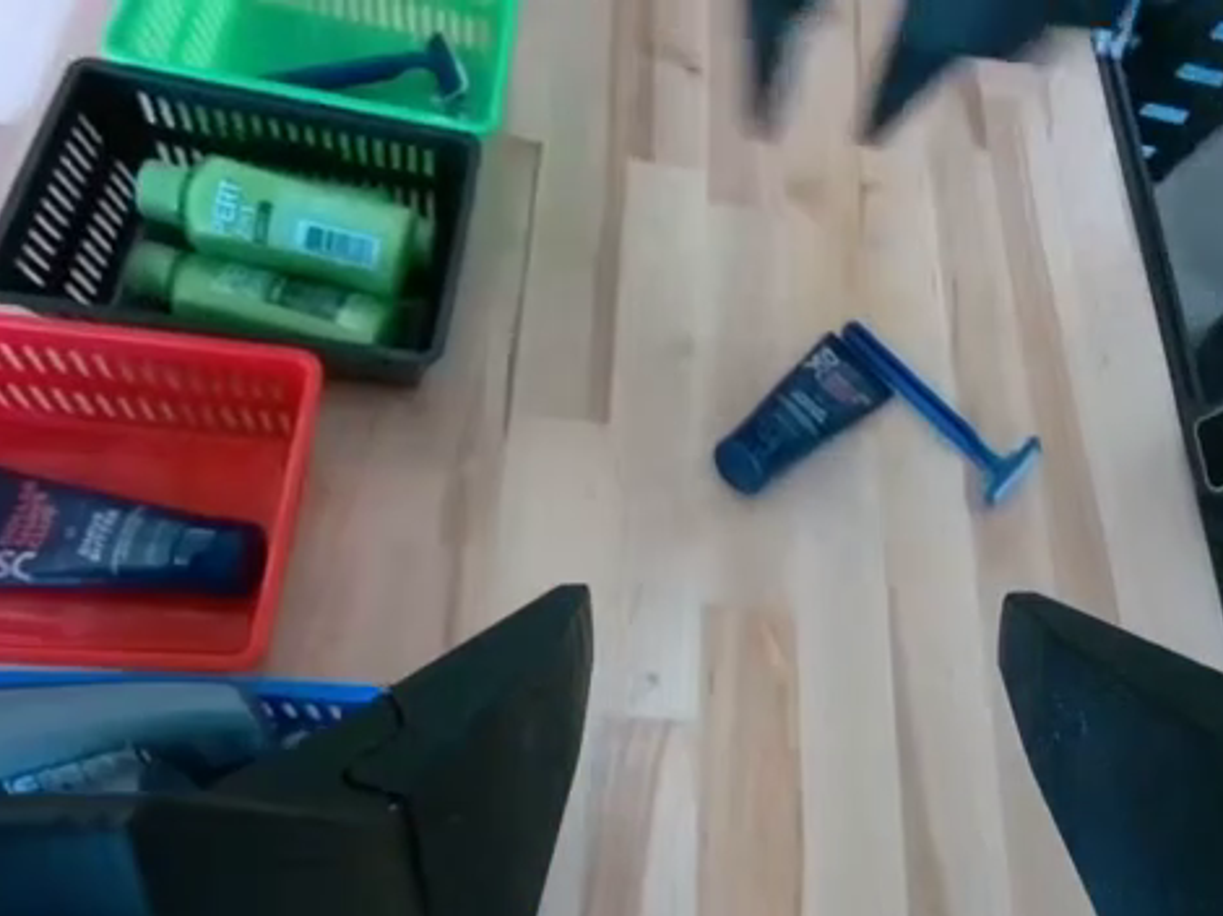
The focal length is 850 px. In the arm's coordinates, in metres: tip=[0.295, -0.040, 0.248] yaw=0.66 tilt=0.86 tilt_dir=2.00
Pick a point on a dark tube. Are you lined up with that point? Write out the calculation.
Dark tube: at (107, 542)
Going straight down, the gripper lands at: (588, 815)
Error right in the picture ≈ -0.175 m
Error up in the picture ≈ 0.080 m
Picture right, in the arm's axes = (cos(yaw), sin(yaw)) = (cos(0.66), sin(0.66)) = (0.790, 0.613)
Picture up, in the arm's axes = (-sin(yaw), cos(yaw)) = (-0.613, 0.790)
Move = error right × picture right + error up × picture up = -0.175 × (0.790, 0.613) + 0.080 × (-0.613, 0.790) = (-0.187, -0.044) m
Goal = tip + move = (0.295, -0.040) + (-0.187, -0.044) = (0.108, -0.084) m
Length of the move = √((-0.187)² + (-0.044)²) = 0.192 m
Lined up (within 0.02 m)? 0.192 ≥ 0.02, so no
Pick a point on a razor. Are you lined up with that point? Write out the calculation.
Razor: at (956, 428)
Going straight down, the gripper lands at: (588, 815)
Error right in the picture ≈ 0.166 m
Error up in the picture ≈ 0.183 m
Picture right, in the arm's axes = (cos(yaw), sin(yaw)) = (cos(0.66), sin(0.66)) = (0.790, 0.613)
Picture up, in the arm's axes = (-sin(yaw), cos(yaw)) = (-0.613, 0.790)
Move = error right × picture right + error up × picture up = 0.166 × (0.790, 0.613) + 0.183 × (-0.613, 0.790) = (0.019, 0.246) m
Goal = tip + move = (0.295, -0.040) + (0.019, 0.246) = (0.314, 0.206) m
Length of the move = √(0.019² + 0.246²) = 0.247 m
Lined up (within 0.02 m)? 0.247 ≥ 0.02, so no
